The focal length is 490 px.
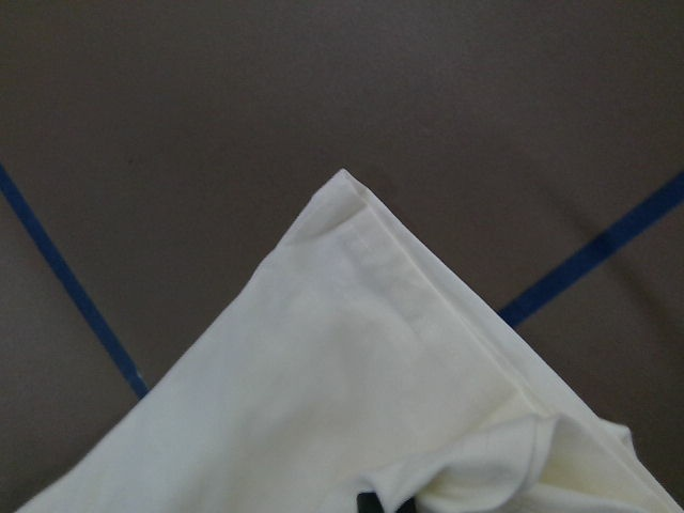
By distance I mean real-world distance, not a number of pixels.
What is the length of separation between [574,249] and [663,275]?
0.036 meters

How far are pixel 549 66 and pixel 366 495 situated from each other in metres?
0.192

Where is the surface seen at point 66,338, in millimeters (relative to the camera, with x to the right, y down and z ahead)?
(-161, 49, 287)

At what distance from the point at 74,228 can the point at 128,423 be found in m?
0.116

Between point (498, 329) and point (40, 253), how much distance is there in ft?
0.859

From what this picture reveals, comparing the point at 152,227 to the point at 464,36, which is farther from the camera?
the point at 152,227

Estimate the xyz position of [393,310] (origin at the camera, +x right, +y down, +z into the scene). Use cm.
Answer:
(2.3, 2.6, 22.9)

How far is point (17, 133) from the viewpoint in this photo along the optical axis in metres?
0.298

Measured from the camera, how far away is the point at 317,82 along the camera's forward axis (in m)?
0.248

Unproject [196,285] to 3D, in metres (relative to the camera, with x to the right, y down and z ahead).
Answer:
(-0.079, 0.017, 0.265)

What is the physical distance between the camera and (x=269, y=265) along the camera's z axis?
0.818ft

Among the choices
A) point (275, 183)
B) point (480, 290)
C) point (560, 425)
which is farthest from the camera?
point (275, 183)

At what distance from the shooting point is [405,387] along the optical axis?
227mm

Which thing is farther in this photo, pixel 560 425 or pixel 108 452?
pixel 108 452

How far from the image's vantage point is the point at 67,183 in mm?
288

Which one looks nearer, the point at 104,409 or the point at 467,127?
the point at 467,127

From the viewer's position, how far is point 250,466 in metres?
0.248

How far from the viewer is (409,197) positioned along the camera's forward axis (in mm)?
235

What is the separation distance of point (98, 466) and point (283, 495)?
108mm

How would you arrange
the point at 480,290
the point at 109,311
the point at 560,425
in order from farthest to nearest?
the point at 109,311 > the point at 480,290 > the point at 560,425

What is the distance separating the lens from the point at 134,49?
0.277 meters

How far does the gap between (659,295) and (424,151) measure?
0.389 ft

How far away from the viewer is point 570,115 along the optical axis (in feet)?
0.713
